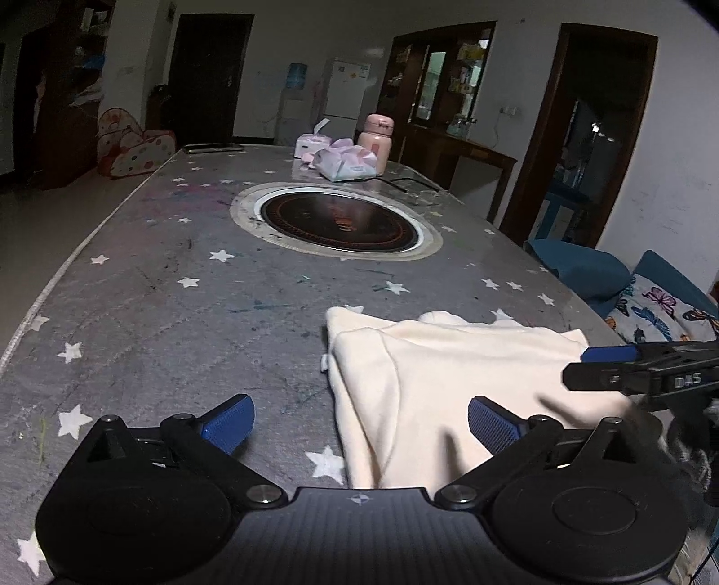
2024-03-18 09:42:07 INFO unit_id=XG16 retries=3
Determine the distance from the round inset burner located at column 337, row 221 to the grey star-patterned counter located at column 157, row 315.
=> Looks like 0.308 meters.
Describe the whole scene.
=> A long grey table patterned with white stars runs into a room with white walls and dark wooden door frames. A cream cloth lies on it near the black gripper, with a dark round panel and a few small pastel items farther along. A water dispenser, a fridge and a wooden cabinet stand in the background.
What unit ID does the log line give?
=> XG16
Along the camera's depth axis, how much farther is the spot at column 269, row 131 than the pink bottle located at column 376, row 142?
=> The spot at column 269, row 131 is 3.323 meters farther back.
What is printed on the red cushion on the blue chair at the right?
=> The cushion is white, with butterflies on it.
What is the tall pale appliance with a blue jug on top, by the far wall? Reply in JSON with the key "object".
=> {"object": "water dispenser"}
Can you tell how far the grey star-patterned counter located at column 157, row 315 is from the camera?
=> 0.229 meters or so.
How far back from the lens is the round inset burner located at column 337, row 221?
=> Estimated at 0.474 meters.
